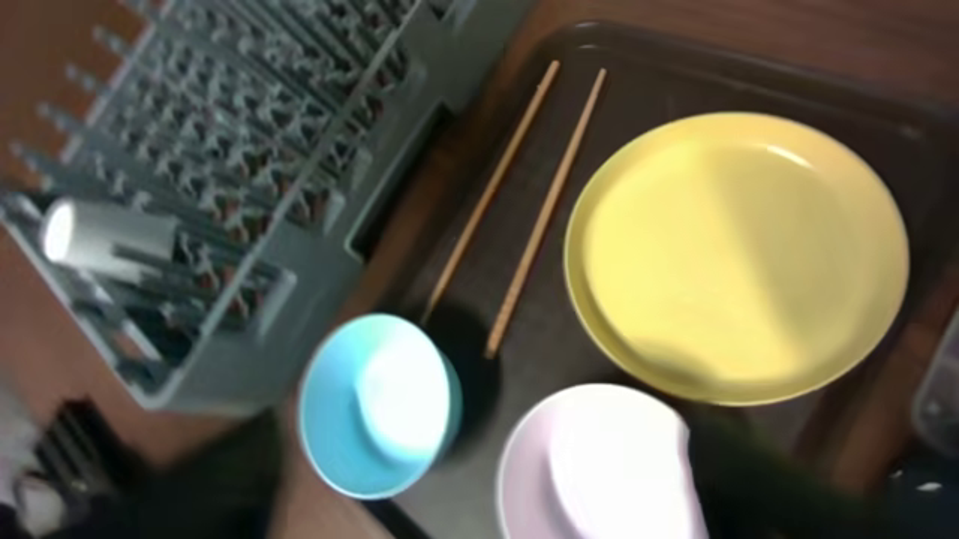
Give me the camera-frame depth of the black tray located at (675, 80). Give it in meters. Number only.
0.356
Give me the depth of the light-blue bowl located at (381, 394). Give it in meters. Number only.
0.375
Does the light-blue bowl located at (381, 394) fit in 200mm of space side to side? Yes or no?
Yes
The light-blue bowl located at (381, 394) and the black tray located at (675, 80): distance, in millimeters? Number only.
323
